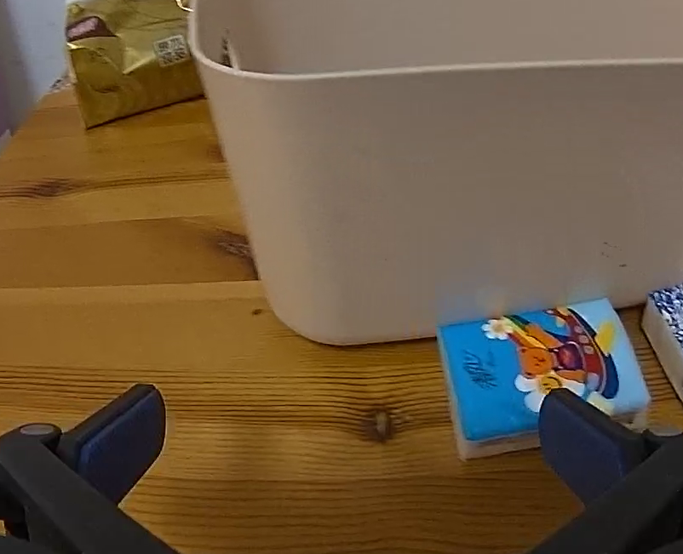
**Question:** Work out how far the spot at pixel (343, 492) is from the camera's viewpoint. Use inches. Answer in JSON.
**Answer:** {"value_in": 7.8}

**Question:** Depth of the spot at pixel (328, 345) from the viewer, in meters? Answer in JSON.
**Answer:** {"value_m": 0.244}

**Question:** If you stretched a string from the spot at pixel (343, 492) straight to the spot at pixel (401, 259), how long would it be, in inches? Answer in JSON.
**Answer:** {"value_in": 3.0}

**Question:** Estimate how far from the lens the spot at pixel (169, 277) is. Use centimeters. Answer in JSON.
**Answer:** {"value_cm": 28.0}

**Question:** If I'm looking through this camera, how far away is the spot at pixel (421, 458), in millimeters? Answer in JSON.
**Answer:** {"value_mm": 205}

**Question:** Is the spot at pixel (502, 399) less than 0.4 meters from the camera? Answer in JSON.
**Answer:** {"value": true}

